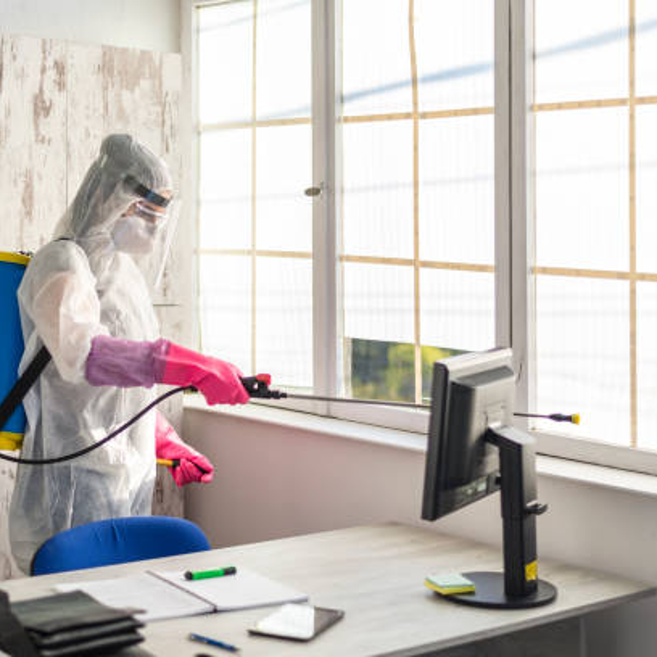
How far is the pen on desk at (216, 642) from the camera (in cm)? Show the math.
Edges: (188, 635), (239, 651)
Physical size ≈ 9.3 cm
Size in pixels = √((239 - 188)² + (651 - 635)²) = 53 px
Focal length ≈ 1120 px
Distance = focal length · physical size / size in pixels = 1120 · 9.3 / 53 = 196.5 cm
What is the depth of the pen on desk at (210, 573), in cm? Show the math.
Edges: (183, 576), (237, 571)
Physical size ≈ 11.2 cm
Size in pixels = √((237 - 183)² + (576 - 571)²) = 54 px
Distance = focal length · physical size / size in pixels = 1120 · 11.2 / 54 = 232.3 cm
